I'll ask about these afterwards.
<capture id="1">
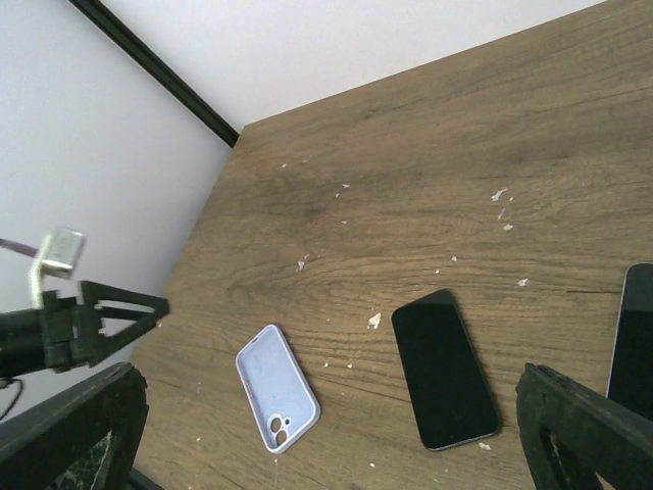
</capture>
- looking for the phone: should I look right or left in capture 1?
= right
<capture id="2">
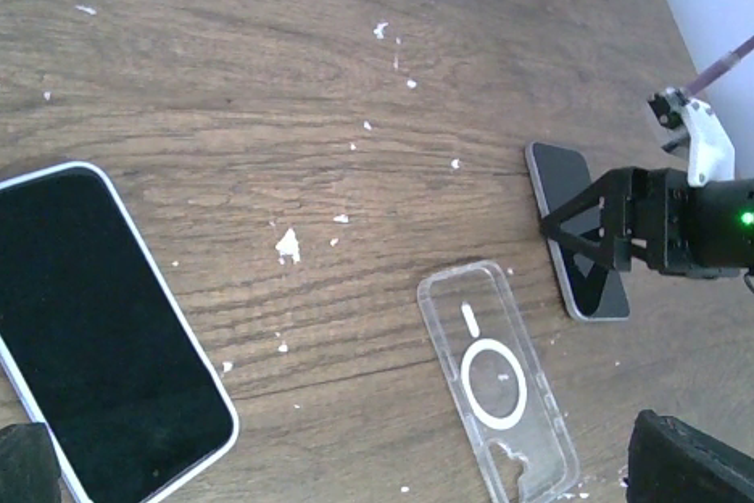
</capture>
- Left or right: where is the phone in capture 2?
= left
